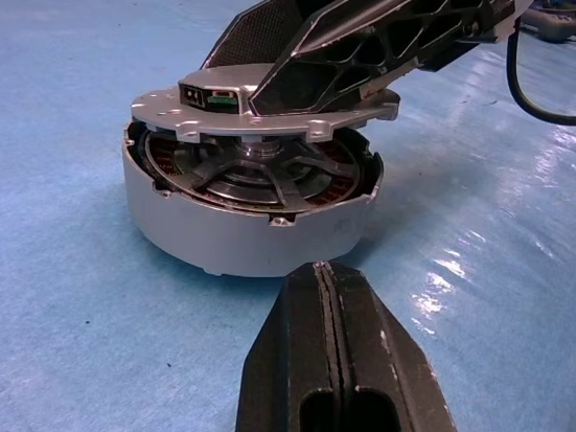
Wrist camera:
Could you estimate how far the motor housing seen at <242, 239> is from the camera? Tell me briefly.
Estimated at 116mm.

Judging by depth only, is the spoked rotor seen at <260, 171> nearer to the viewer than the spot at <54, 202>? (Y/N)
Y.

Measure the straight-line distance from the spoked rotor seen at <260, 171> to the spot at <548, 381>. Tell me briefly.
114mm

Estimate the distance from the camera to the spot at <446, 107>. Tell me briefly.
329mm from the camera.

